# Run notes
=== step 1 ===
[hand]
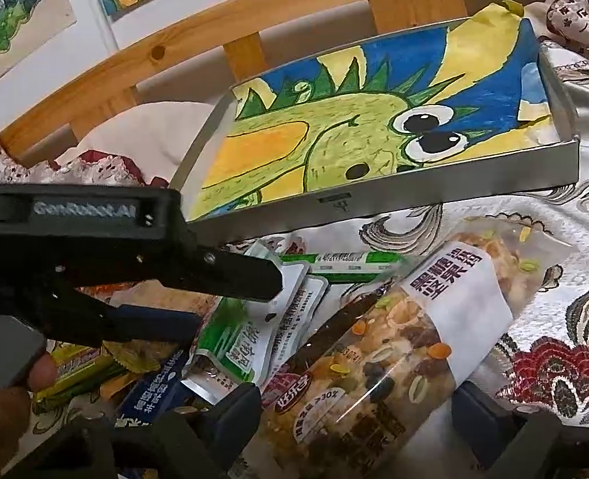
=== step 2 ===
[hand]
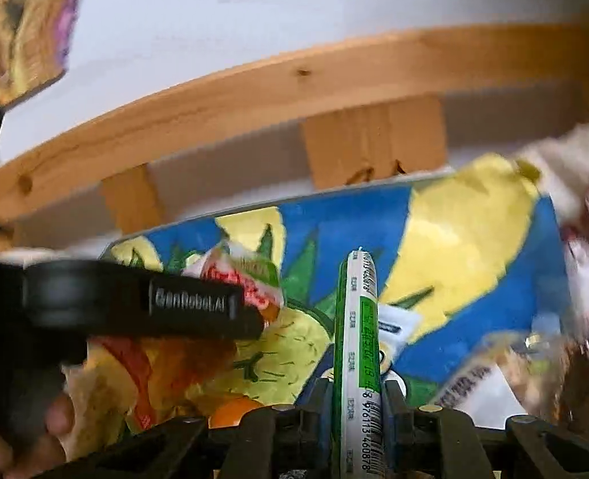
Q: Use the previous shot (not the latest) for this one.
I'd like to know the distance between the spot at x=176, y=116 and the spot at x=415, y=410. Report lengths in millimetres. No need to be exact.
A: 492
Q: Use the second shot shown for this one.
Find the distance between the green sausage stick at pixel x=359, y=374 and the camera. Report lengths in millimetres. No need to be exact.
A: 132
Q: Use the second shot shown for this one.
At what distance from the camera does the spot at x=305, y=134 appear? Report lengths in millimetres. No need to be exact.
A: 344
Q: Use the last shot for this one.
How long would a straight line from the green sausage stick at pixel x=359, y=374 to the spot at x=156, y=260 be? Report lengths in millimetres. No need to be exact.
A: 268
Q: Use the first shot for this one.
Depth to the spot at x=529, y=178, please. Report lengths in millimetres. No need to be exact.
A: 234
